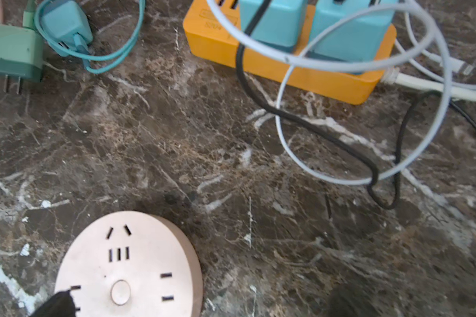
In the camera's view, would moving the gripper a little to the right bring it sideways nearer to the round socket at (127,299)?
no
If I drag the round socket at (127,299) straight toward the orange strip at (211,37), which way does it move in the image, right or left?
right
